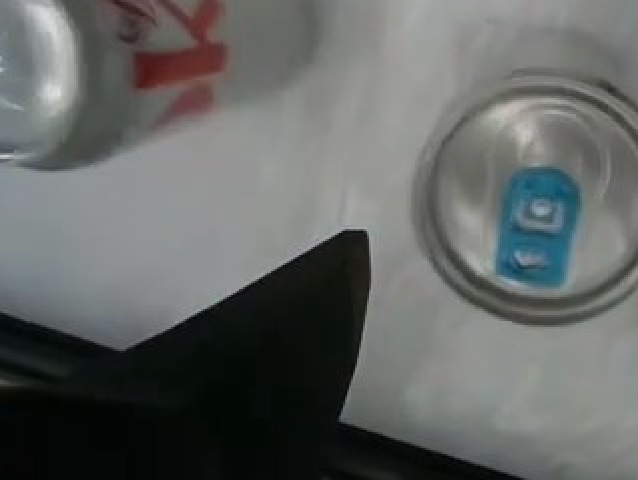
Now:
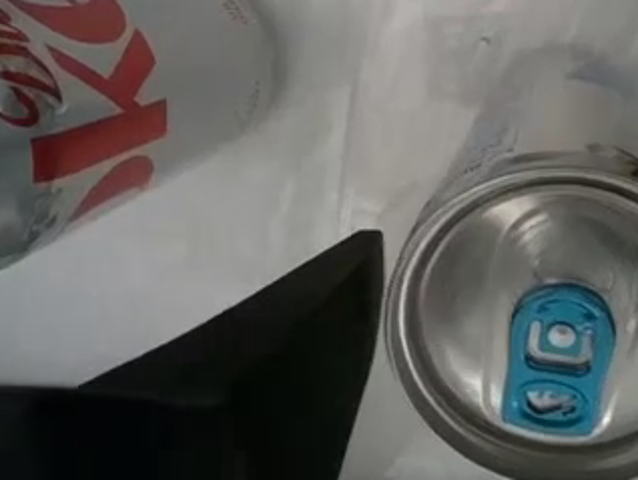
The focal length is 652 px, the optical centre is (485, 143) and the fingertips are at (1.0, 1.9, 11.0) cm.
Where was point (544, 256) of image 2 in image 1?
[530, 149]
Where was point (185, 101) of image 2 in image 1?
[240, 47]
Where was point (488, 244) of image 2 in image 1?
[489, 139]
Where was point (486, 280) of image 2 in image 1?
[484, 165]
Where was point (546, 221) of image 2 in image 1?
[532, 124]
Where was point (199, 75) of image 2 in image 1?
[254, 26]
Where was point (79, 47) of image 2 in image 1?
out of view
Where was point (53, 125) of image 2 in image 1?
[149, 46]
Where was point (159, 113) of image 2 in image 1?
[221, 52]
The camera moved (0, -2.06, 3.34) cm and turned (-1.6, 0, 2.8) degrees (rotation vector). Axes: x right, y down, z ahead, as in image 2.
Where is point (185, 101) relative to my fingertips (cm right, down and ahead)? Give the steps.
In image 1: (240, 47)
Lens distortion: small
Corrected for the turn = (240, 47) rotated by (1.6, 0, -2.8) degrees = (234, 40)
Disparity in y = 40 - 101 = -61 px
Pixels from centre = 40 - 143 = -103 px
Depth = (focal length * move down - pixels from centre * move ahead) / disparity = (652 * (-2.06) - (-103) * 3.34) / (-61) = (-1343.12 - (-344.02)) / (-61) = -999.1 / (-61) = 16.4 cm
Right of the camera = (x - centre x) * depth / focal length = (185 - 485) * 16.4 / 652 = -7.5 cm
Down from the camera = (y - centre y) * depth / focal length = (101 - 143) * 16.4 / 652 = -1.1 cm
Offset = (right, down, depth) - fingertips = (-7.5, -1.1, 16.4) - (1.0, 1.9, 11.0) = (-8.5, -3.0, 5.4) cm
Between the fingers? no
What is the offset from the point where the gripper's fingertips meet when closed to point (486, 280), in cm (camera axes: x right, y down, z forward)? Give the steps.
In image 1: (484, 165)
Lens distortion: small
Corrected for the turn = (484, 165) rotated by (1.6, 0, -2.8) degrees = (485, 147)
Disparity in y = 147 - 280 = -133 px
Pixels from centre = 147 - 143 = 4 px
Depth = (focal length * move down - pixels from centre * move ahead) / disparity = (652 * (-2.06) - 4 * 3.34) / (-133) = (-1343.12 - 13.36) / (-133) = -1356.48 / (-133) = 10.2 cm
Right of the camera = (x - centre x) * depth / focal length = (486 - 485) * 10.2 / 652 = 0.0 cm
Down from the camera = (y - centre y) * depth / focal length = (280 - 143) * 10.2 / 652 = 2.1 cm
Offset = (right, down, depth) - fingertips = (0.0, 2.1, 10.2) - (1.0, 1.9, 11.0) = (-1.0, 0.2, -0.8) cm
Between the fingers? yes
